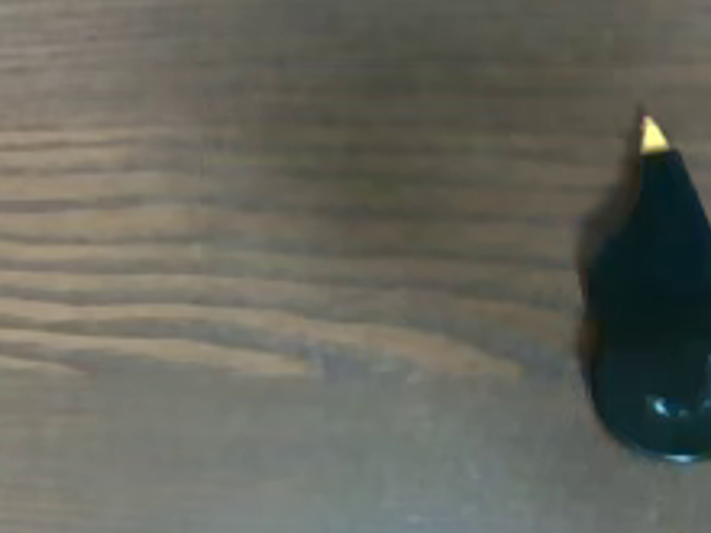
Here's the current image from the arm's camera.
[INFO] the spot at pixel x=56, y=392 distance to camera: 32.5cm
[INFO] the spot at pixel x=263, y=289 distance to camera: 32.3cm
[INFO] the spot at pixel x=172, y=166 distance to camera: 33.6cm
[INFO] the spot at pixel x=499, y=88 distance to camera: 32.6cm
